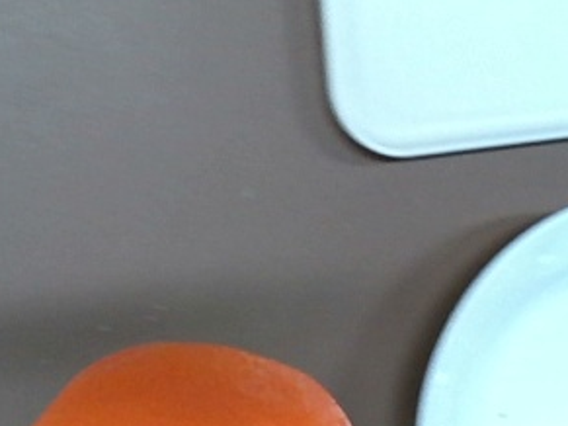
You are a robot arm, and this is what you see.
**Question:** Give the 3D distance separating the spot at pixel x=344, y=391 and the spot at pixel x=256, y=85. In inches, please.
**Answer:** 5.9 in

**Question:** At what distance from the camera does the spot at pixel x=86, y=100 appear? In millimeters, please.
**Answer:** 317 mm

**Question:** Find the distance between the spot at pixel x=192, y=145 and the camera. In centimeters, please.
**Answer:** 33.2 cm

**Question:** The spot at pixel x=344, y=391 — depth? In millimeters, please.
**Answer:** 362 mm

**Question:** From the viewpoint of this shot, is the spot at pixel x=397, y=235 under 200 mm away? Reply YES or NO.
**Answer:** NO

